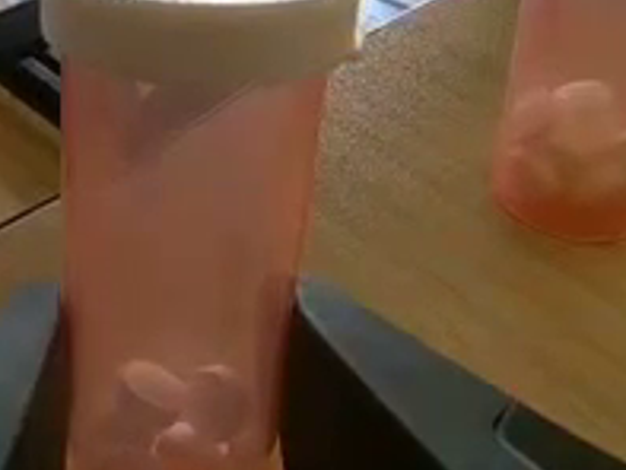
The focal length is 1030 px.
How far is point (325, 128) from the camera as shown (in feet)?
0.567

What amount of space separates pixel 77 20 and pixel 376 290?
75 mm

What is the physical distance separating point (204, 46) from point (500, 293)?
3.09 inches

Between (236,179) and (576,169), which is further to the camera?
(576,169)

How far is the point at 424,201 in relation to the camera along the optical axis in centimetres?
16.0

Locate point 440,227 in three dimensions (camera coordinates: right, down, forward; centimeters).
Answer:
(1.7, -0.1, 15.6)

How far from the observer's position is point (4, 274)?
0.143 meters

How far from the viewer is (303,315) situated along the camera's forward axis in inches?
3.84

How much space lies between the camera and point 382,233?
155 millimetres

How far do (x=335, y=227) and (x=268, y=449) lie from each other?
0.056 m

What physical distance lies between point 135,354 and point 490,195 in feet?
0.268

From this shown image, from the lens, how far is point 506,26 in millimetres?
200

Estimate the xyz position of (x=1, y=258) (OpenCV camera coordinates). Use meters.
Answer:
(-0.045, 0.004, 0.145)

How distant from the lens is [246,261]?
0.091 m

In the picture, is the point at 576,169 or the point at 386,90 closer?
the point at 576,169

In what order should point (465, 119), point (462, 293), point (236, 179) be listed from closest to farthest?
point (236, 179) → point (462, 293) → point (465, 119)

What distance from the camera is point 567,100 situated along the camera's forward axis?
148mm
